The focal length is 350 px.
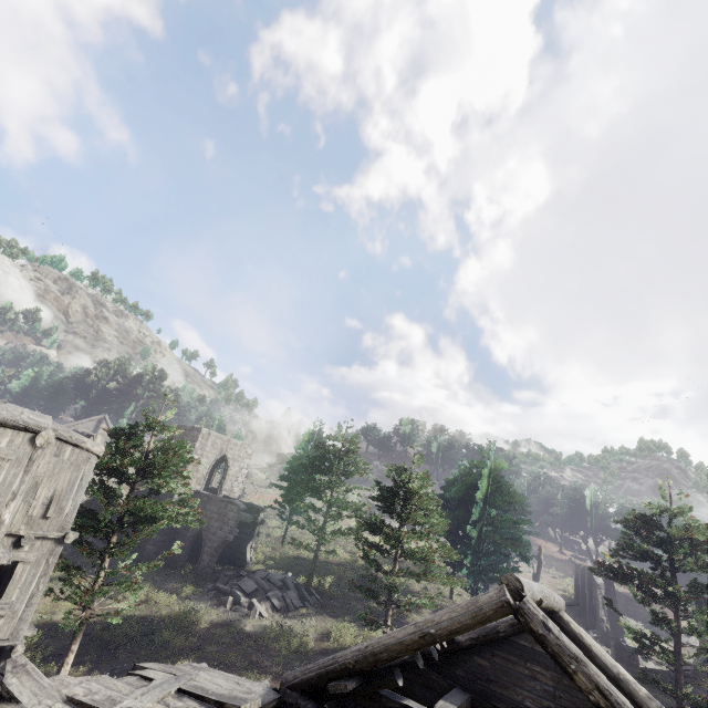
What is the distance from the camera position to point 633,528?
19.3 m

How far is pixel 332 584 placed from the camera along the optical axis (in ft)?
82.9

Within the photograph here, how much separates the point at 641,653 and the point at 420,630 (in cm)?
1844

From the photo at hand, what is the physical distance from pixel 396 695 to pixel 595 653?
16.3ft

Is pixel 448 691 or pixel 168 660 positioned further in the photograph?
pixel 168 660

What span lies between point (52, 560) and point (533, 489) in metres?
85.3

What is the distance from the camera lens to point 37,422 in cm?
888

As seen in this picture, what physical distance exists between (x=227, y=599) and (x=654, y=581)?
73.6ft

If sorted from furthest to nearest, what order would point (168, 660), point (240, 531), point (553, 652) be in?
point (240, 531) → point (168, 660) → point (553, 652)

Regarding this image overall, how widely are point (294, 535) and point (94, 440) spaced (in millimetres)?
27355

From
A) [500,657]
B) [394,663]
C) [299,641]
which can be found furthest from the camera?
[299,641]

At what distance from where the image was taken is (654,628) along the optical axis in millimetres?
35406

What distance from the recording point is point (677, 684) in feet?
53.5

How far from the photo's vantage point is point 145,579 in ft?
72.5

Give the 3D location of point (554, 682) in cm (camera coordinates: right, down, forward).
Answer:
(501, 818, 883)

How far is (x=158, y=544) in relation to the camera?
25.3m

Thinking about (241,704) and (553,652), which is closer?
(553,652)

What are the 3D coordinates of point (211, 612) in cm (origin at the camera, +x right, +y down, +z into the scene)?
(-764, 1389, 1903)

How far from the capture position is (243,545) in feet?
86.9

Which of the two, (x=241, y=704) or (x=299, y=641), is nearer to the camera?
(x=241, y=704)

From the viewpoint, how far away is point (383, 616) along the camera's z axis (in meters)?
21.9

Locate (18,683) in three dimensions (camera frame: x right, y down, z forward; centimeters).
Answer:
(-570, 559, 601)

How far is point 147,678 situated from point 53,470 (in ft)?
22.9
